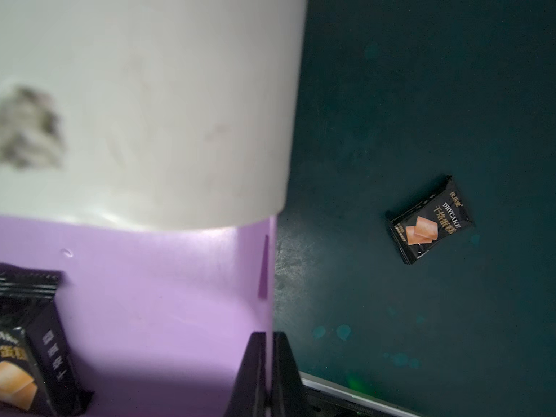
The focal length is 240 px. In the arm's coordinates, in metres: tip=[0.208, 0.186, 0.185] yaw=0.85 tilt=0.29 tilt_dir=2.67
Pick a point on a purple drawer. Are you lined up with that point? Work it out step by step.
Purple drawer: at (153, 285)
Where the gripper would land: (272, 232)
Error right in the image: about -0.066 m
Error up in the image: about 0.006 m (as if seen from straight overhead; perspective puts the point's pixel below the landing spot)
Image right, in the arm's axes = (cos(yaw), sin(yaw)) = (cos(0.85), sin(0.85)) = (0.660, 0.751)
Image up, in the arm's axes = (-sin(yaw), cos(yaw)) = (-0.751, 0.660)
Move = error right * image right + error up * image up = -0.066 * (0.660, 0.751) + 0.006 * (-0.751, 0.660) = (-0.048, -0.046) m
Target = tip + move = (0.208, 0.186) + (-0.048, -0.046) = (0.160, 0.140) m
Distance to move = sqrt((-0.048)^2 + (-0.046)^2) = 0.066 m
Lined up (within 0.02 m)? 0.066 >= 0.02, so no
